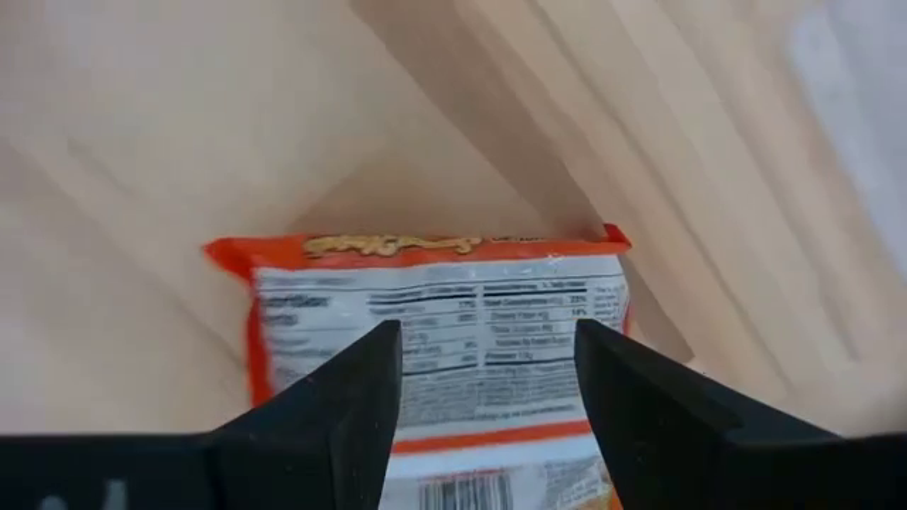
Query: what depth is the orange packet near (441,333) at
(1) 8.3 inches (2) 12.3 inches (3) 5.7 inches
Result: (3) 5.7 inches
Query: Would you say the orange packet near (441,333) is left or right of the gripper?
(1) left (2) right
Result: (1) left
